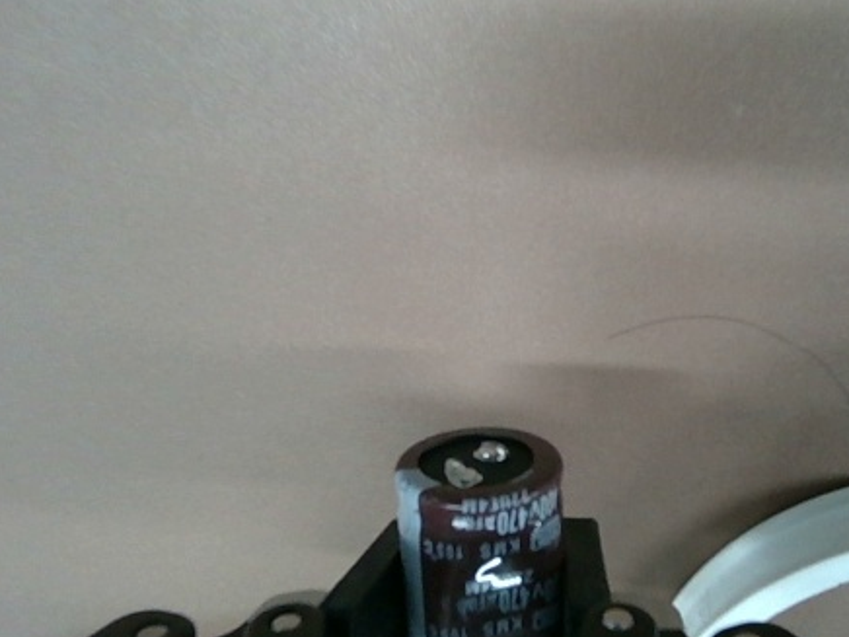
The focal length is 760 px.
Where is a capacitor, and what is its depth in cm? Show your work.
Position in the image: (478, 487)
Edge pixels: (408, 596), (564, 592)
Span in the image = √((564 − 408)² + (596 − 592)²) = 156 px
Real span ≈ 2.7 cm
Depth = focal length × real span / span in the image = 760 × 2.7 / 156 = 13.2 cm
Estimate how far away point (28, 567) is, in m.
0.230
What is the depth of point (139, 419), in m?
0.208
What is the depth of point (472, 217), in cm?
17.9
